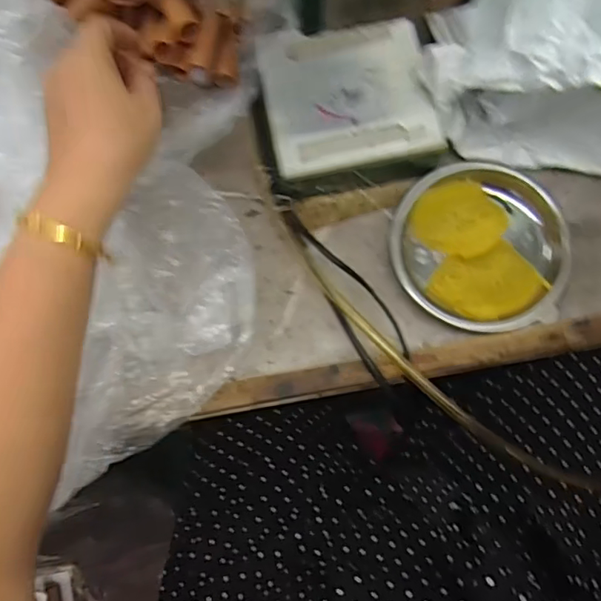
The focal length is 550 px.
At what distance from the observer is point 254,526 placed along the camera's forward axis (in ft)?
1.488

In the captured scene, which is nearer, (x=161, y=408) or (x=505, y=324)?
(x=161, y=408)

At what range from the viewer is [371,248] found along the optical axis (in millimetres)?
436

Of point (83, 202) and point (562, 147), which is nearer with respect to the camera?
point (83, 202)

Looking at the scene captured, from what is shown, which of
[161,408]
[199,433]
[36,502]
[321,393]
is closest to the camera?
[36,502]

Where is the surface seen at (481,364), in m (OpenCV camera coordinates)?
(0.130, 0.046, 0.399)

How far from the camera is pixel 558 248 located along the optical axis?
42.6 centimetres

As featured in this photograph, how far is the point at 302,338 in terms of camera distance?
1.416 ft

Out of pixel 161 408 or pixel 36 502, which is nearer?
pixel 36 502

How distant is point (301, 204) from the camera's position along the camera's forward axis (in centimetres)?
45.0

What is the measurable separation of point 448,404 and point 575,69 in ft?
0.765

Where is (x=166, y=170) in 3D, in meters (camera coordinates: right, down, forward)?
(-0.103, -0.099, 0.422)

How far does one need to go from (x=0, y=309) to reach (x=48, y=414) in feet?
0.192

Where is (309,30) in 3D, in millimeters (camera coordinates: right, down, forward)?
(4, -135, 274)

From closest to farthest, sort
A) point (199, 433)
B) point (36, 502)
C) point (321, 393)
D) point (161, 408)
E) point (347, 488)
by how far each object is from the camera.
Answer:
point (36, 502) < point (161, 408) < point (321, 393) < point (347, 488) < point (199, 433)

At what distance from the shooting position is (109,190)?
0.309 m

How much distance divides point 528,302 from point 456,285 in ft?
0.177

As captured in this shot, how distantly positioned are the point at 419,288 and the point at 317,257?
8.2 cm

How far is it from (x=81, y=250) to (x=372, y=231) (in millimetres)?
227

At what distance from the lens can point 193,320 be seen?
1.304ft

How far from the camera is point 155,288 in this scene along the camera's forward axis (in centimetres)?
40.5

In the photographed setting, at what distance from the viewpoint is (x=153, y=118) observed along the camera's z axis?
338 millimetres

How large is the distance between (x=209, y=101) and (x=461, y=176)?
0.220 m
